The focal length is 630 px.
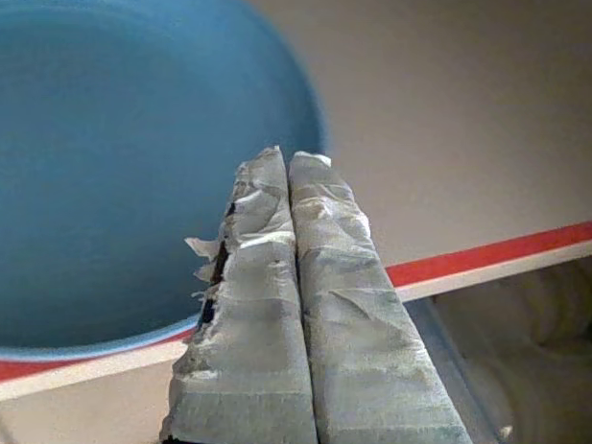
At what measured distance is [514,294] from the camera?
53.2cm

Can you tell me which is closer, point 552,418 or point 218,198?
point 218,198

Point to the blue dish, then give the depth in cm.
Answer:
(22,138), 23.3 cm

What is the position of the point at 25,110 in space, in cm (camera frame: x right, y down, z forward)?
(-10.9, -4.5, 24.1)

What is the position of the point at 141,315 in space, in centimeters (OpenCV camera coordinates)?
(-5.0, 3.0, 19.7)

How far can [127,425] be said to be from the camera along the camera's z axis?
0.283 m

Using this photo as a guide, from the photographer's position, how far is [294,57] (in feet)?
0.872

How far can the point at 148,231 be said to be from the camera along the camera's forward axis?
22.4 cm

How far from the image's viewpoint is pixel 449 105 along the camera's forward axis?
0.315 meters

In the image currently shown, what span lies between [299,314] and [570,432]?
0.443m

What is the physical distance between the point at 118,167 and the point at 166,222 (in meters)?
0.032

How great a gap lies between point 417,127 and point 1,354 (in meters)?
0.210

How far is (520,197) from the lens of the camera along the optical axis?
0.294 metres

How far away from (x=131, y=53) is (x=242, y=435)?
0.235 meters

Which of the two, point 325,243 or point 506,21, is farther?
point 506,21

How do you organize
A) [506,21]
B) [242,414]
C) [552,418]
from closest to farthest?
[242,414], [506,21], [552,418]

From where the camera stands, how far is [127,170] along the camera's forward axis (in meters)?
0.239

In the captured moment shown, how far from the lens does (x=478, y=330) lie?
49.5 cm
